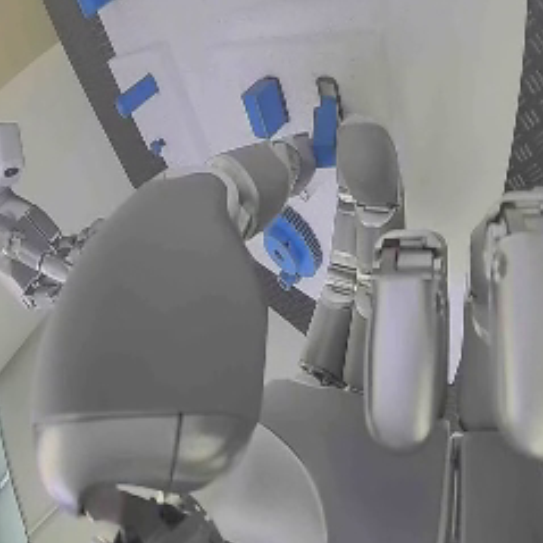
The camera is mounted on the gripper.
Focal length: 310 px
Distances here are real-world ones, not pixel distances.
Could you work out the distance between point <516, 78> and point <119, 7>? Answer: 30.6 cm
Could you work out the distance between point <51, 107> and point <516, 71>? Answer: 168.1 cm
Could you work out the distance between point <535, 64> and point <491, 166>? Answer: 3.5 cm
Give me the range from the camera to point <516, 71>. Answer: 6.9 cm
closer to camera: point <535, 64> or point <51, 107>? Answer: point <535, 64>
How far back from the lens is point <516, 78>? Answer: 7.0 cm
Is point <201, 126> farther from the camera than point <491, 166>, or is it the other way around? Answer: point <201, 126>
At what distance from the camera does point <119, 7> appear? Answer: 22.3 cm
